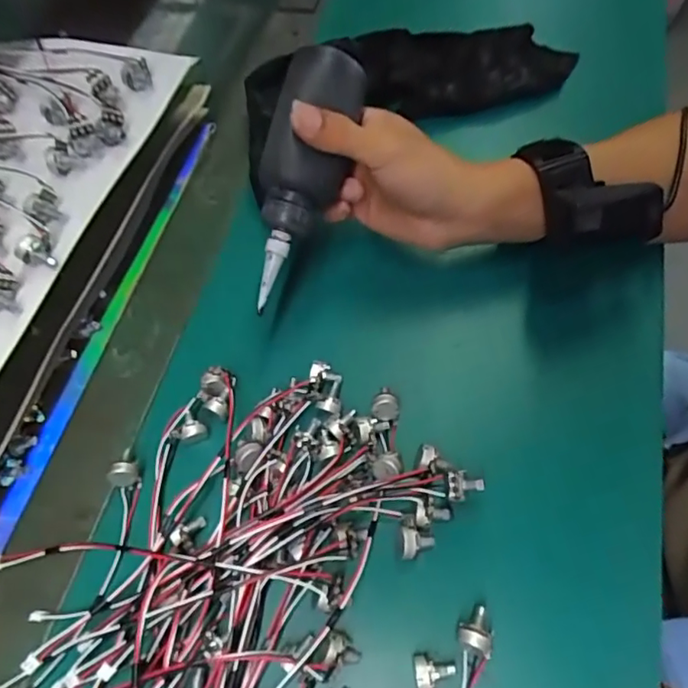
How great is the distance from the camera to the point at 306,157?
0.31 metres

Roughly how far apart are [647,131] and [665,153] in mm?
22

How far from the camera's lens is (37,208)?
1.065 feet

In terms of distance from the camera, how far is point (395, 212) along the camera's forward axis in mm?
338

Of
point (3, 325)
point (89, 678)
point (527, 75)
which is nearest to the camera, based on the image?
point (89, 678)

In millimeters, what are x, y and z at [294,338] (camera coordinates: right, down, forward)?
(-34, -4, 379)

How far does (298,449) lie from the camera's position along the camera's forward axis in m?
0.32

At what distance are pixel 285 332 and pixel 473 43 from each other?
0.29 m

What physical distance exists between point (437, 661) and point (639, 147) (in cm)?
32.0

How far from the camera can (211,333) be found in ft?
1.21

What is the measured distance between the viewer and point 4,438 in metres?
0.33

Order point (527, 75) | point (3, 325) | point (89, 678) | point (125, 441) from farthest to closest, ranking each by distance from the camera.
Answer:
1. point (527, 75)
2. point (125, 441)
3. point (3, 325)
4. point (89, 678)

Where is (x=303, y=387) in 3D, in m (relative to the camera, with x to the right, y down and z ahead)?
(-0.024, 0.027, 0.333)

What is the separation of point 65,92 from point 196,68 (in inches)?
4.04

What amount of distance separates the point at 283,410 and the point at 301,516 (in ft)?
0.21

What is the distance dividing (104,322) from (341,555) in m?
0.23

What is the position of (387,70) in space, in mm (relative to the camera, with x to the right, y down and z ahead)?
(34, -214, 433)

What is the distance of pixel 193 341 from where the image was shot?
0.37 metres

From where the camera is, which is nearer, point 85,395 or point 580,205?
point 580,205

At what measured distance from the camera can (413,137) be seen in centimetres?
32.2

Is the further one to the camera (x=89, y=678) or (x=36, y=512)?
(x=36, y=512)

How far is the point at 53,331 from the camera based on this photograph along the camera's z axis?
1.153 feet

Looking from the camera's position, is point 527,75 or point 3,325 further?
point 527,75
